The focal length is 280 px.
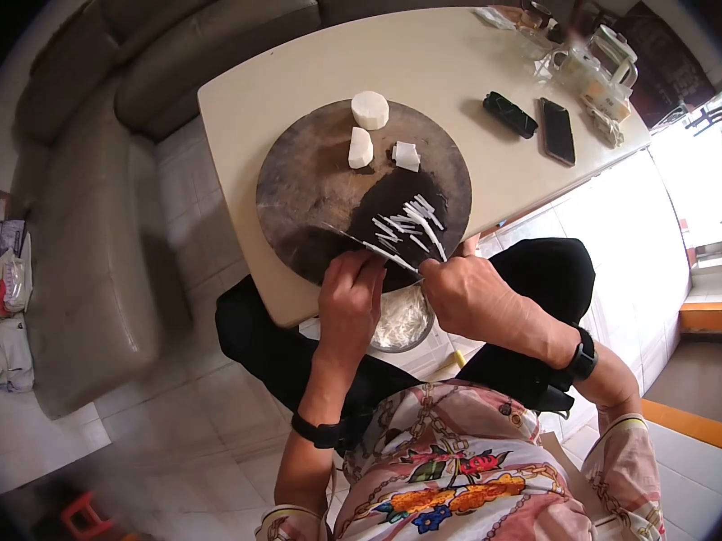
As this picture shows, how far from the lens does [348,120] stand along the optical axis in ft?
1.289

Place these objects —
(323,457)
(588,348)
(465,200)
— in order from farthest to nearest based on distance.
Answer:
1. (465,200)
2. (323,457)
3. (588,348)

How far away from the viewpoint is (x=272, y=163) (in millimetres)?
388

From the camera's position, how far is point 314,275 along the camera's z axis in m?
0.362

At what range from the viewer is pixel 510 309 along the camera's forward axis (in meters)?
0.221

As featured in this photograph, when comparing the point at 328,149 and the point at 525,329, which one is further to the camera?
the point at 328,149

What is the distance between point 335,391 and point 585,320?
1053mm

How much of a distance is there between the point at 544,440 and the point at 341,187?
18.52 inches

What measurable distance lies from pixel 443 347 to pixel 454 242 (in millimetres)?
589

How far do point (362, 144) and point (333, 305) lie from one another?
0.216 metres

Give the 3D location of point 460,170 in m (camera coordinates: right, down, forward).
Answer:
(0.145, -0.149, 0.373)

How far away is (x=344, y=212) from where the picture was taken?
37.4cm

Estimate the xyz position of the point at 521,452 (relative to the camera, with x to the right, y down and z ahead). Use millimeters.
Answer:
(160, 179, 197)

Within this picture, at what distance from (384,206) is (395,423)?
0.985ft

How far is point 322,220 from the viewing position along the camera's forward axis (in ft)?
1.208

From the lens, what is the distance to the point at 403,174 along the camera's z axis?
1.226 feet

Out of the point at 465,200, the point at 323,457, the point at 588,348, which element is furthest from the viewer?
the point at 465,200

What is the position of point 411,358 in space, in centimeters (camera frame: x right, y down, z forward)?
(16.1, 28.1, 84.4)

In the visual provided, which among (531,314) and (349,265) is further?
(349,265)

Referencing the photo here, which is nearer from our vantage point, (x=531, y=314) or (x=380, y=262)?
(x=531, y=314)

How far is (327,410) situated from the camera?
0.296 meters

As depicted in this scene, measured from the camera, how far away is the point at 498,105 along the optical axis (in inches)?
15.81

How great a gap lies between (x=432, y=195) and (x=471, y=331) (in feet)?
0.686
